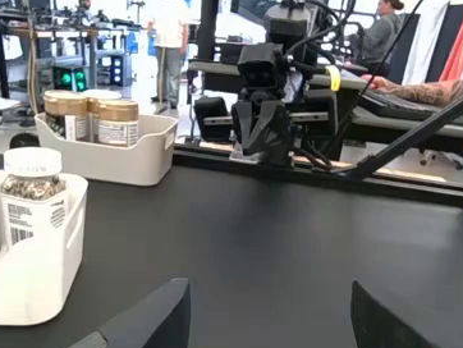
Question: The white lid seen at column 31, row 163: how far in front of the fingers, along the direction the hand points, in inches?
Answer: 9.3 in

Question: If I wanted my jaws lined up with the white lid seen at column 31, row 163, how far would I slide sideways, in inches?
Answer: Left by 6.9 in

